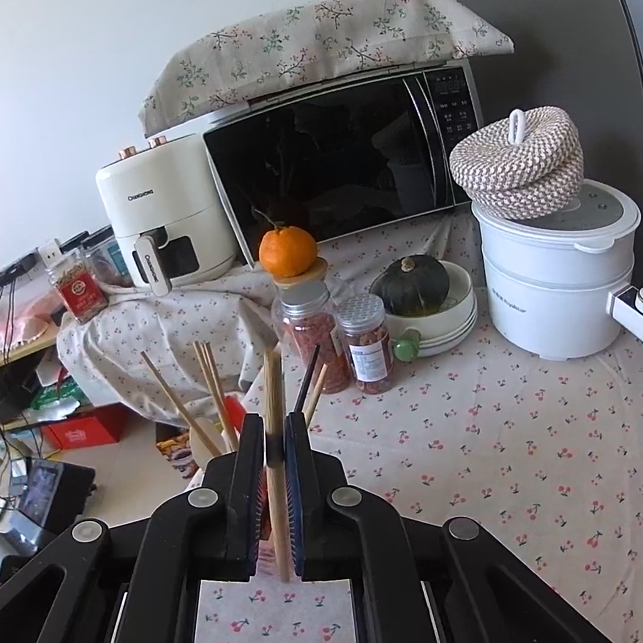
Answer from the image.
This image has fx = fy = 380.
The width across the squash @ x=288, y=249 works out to 8.2 cm.
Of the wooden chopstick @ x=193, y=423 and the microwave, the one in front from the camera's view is the wooden chopstick.
